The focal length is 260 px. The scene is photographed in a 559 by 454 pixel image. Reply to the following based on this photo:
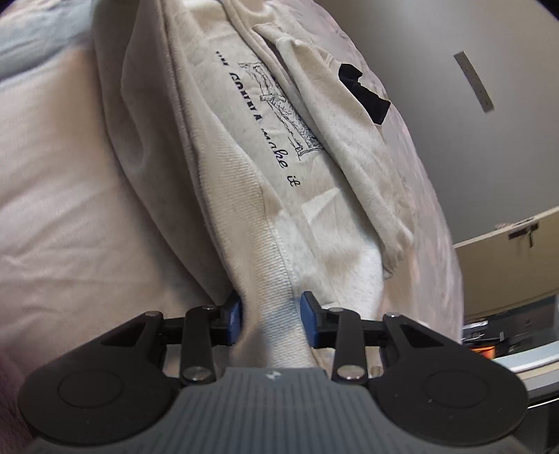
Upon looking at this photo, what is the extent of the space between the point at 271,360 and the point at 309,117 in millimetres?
311

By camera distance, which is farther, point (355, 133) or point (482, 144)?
point (482, 144)

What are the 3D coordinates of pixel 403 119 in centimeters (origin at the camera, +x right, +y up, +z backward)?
(86.9, 75.6, -158.0)

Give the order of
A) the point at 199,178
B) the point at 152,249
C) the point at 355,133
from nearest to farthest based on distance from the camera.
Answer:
the point at 199,178, the point at 152,249, the point at 355,133

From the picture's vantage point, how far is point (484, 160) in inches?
53.37

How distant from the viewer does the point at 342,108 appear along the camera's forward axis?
0.391 m

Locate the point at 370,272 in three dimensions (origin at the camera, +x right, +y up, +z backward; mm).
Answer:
(109, -53, -298)

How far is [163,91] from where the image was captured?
4.92 inches

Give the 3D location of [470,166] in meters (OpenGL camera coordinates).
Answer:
(1.321, 0.428, -1.431)

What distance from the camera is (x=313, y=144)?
343 mm

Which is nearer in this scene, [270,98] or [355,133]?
[270,98]

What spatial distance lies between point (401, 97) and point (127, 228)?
1.896 meters

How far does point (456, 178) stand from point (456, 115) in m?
0.444

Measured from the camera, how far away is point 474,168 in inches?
55.85

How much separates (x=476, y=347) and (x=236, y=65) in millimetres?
3623

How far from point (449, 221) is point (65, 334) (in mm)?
2064

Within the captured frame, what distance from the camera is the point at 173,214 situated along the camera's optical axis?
0.144 m

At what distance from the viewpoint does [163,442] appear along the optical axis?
1.25 inches

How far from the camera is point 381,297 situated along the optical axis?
286mm

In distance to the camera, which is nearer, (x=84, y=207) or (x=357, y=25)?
(x=84, y=207)

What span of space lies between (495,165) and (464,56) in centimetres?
77.6

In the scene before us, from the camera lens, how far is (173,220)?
0.145 m

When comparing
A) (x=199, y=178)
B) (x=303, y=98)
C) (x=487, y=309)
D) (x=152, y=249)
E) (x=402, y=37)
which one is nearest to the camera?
(x=199, y=178)
